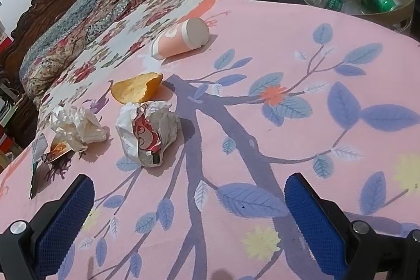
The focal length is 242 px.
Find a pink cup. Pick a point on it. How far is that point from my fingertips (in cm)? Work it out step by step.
Where the fingertips would meet: at (191, 180), depth ≈ 12.9 cm
Pink cup: at (181, 40), depth ≈ 36.4 cm
Forward = object depth − fingertip depth = 36.4 − 12.9 = 23.5 cm
Right of the fingertips ≈ -1.2 cm
Down from the fingertips ≈ -15.0 cm
Distance = √(forward² + right² + down²) = √(23.5² + (-1.2)² + (-15.0)²) = 27.9 cm
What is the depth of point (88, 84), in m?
0.82
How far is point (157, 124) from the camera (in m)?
0.23
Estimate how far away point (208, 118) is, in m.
0.25
